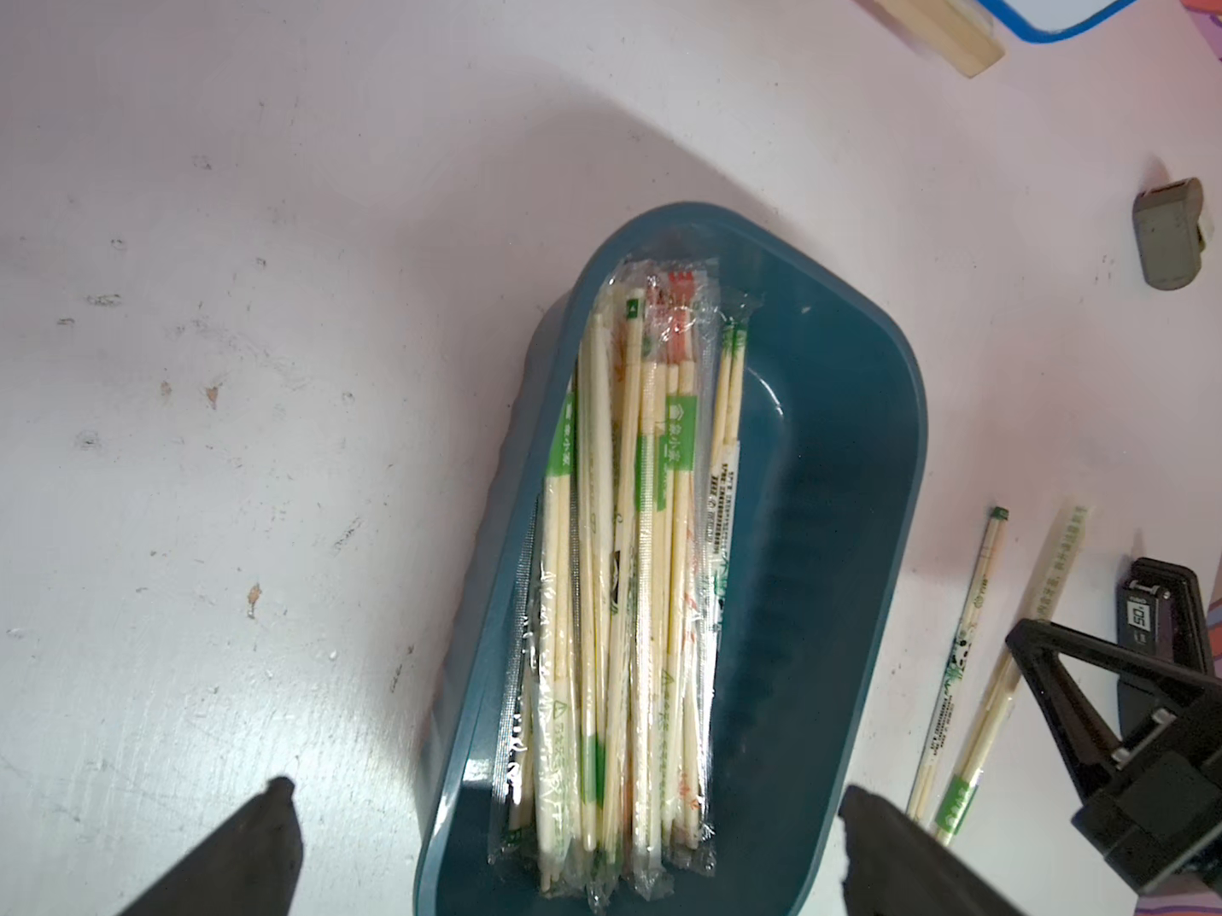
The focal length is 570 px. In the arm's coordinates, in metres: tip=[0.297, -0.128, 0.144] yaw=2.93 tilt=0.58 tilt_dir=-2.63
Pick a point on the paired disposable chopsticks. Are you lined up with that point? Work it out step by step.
Paired disposable chopsticks: at (625, 578)
Spot straight below the gripper: (405, 618)
Gap right in the image ≈ 0.077 m
Gap up in the image ≈ 0.011 m
Image right, in the arm's axes = (cos(yaw), sin(yaw)) = (cos(2.93), sin(2.93)) = (-0.978, 0.210)
Image up, in the arm's axes = (-sin(yaw), cos(yaw)) = (-0.210, -0.978)
Move = gap right × image right + gap up × image up = 0.077 × (-0.978, 0.210) + 0.011 × (-0.210, -0.978) = (-0.078, 0.005) m
Target = tip + move = (0.297, -0.128) + (-0.078, 0.005) = (0.219, -0.123) m
Distance to move = √((-0.078)² + 0.005²) = 0.078 m
Lined up (within 0.02 m)? 0.078 ≥ 0.02, so no
